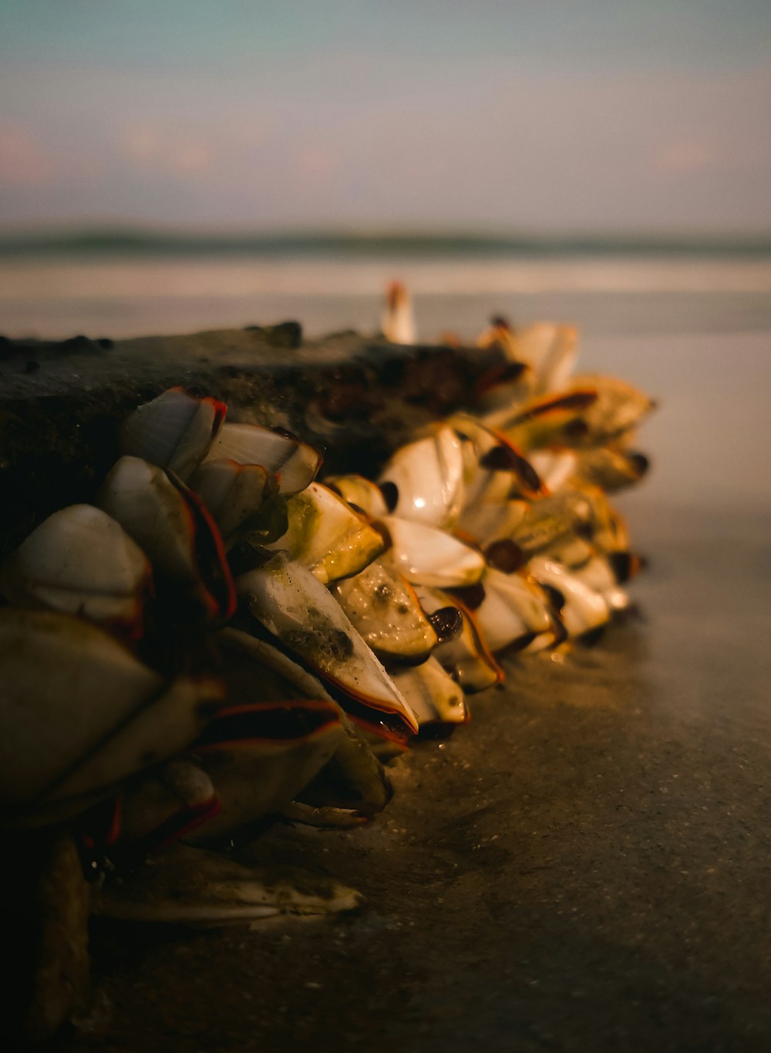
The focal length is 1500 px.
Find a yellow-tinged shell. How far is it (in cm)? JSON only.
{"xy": [318, 632], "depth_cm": 23.3}
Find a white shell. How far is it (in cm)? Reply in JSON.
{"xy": [218, 892], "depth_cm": 20.9}
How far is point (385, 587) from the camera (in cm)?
25.9
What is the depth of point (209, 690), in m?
0.19
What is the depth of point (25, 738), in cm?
19.2
